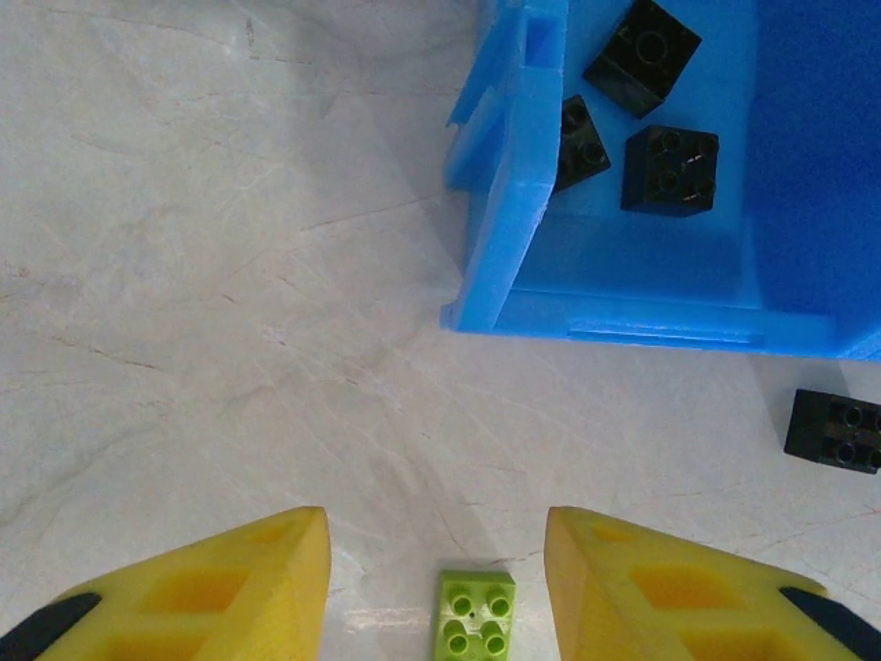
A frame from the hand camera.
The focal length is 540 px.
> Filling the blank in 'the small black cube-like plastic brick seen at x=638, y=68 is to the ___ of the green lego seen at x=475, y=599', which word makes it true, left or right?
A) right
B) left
A)
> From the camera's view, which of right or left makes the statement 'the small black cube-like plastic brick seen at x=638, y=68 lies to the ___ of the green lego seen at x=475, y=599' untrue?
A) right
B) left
B)
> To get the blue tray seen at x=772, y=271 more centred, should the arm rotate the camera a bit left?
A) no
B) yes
A)
